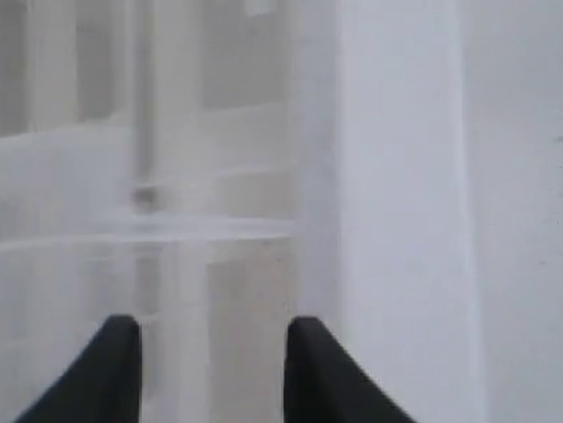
[request] Given the spot at pixel <500, 33> and the spot at pixel <124, 422>, return the one closer to the camera.
[reply] the spot at pixel <124, 422>
[request] What is the distance between the spot at pixel <527, 108> and the spot at pixel <500, 33>, measured point to point? Measure in centimeters.
[reply] ~6.2 centimetres
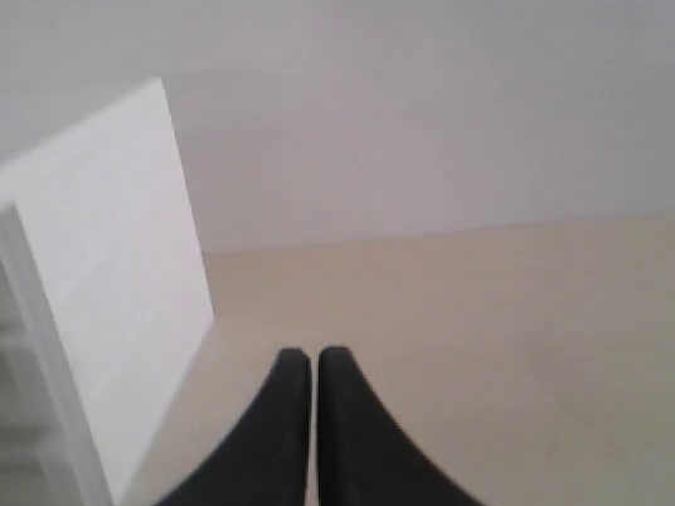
[request] Given the spot at pixel <505, 383> and the spot at pixel <487, 67>, return the one closer to the camera.
[reply] the spot at pixel <505, 383>
[request] What is the distance between the spot at pixel <144, 309> and the spot at pixel <67, 66>, measured point to point? Measure in centimeters.
[reply] ~32.6 centimetres
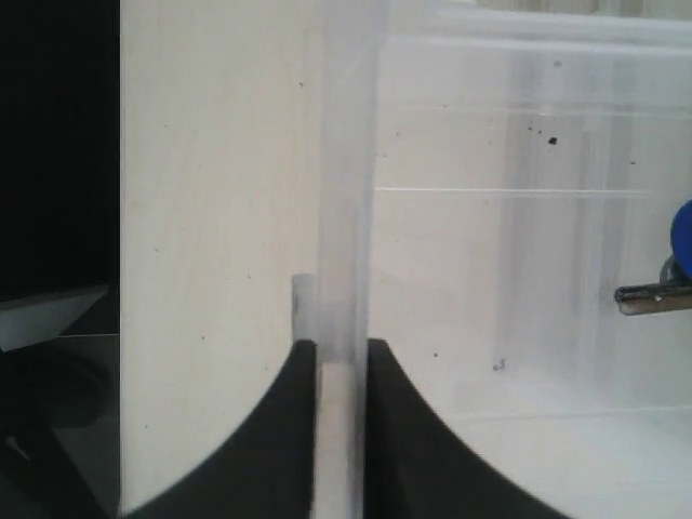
[request] What is the distance between the spot at pixel <493, 96> and the spot at pixel <396, 269>, measured point to point? Measure in centimeters.
[reply] ~11.6 centimetres
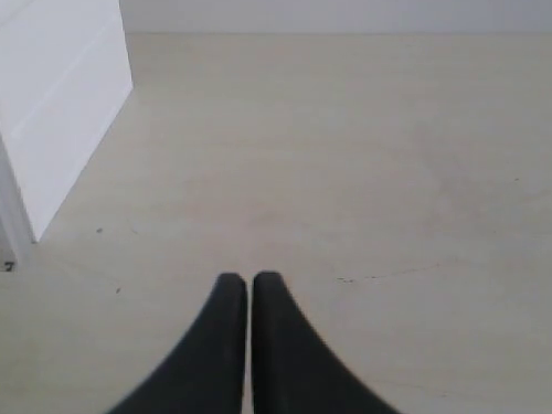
[request] What is the distance between the spot at pixel <222, 119> and the spot at pixel <479, 78>, measured point to point? Measure in centimeters.
[reply] ~27.3 centimetres
